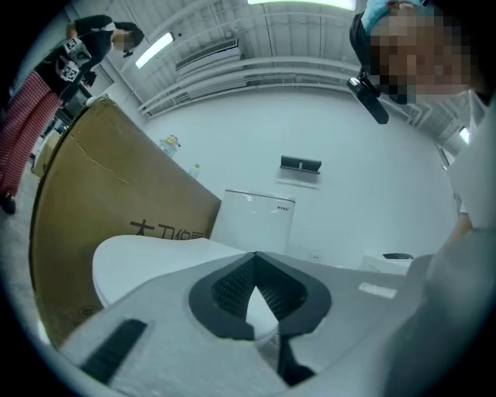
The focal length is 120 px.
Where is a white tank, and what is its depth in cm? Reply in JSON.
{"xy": [252, 221], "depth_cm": 51.4}
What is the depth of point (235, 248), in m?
0.484
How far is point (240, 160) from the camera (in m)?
0.997
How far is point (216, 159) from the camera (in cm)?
106.5
